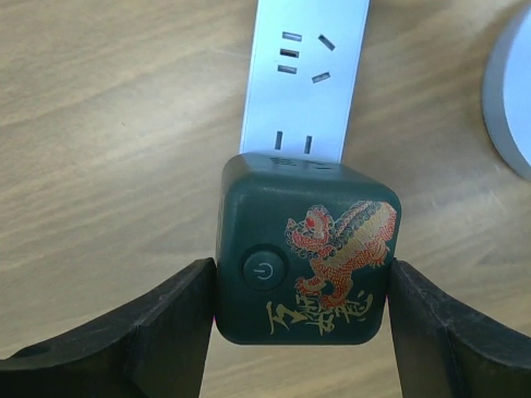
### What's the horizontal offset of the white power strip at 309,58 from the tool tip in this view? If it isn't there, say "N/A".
Roughly 2 mm to the right.

